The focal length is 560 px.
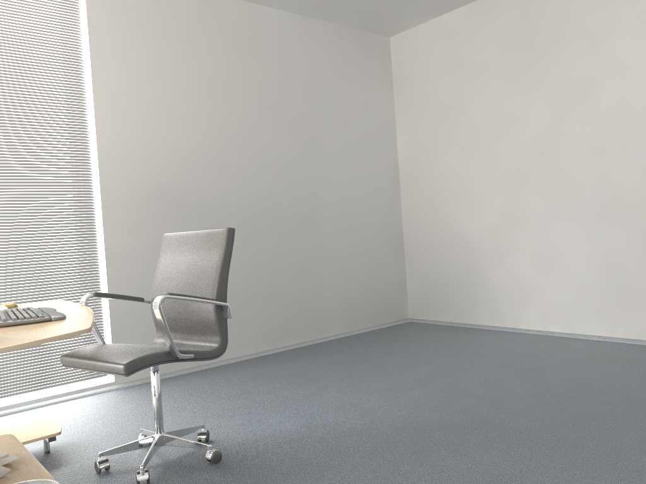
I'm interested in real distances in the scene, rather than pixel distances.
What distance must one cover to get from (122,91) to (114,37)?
385mm

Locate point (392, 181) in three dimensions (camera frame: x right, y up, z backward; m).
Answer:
(0.73, 0.63, -5.82)

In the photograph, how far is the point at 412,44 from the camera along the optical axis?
5641 millimetres

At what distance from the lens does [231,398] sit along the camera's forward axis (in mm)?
3481

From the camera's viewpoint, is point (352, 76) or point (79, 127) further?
point (352, 76)

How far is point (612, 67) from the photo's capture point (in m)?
4.20

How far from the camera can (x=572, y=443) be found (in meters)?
2.43

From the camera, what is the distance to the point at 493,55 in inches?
195

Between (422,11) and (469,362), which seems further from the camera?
(422,11)

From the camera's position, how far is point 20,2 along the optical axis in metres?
3.68

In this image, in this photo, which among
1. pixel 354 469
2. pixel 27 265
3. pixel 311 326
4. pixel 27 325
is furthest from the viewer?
pixel 311 326

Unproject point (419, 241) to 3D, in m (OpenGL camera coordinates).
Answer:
(0.99, 0.00, -5.73)

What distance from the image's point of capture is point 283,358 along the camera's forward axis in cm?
453

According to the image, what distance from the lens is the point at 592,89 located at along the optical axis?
4323mm

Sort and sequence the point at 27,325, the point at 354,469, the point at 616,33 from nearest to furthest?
the point at 27,325 → the point at 354,469 → the point at 616,33

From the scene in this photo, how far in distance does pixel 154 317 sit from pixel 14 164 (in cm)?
165

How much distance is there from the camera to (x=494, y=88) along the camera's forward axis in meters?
4.97

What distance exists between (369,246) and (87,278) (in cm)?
271

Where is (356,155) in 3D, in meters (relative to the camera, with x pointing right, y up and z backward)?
(0.33, 0.85, -5.50)

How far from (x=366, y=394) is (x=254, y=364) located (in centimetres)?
129

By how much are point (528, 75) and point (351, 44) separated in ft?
5.71

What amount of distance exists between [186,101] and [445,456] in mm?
3223
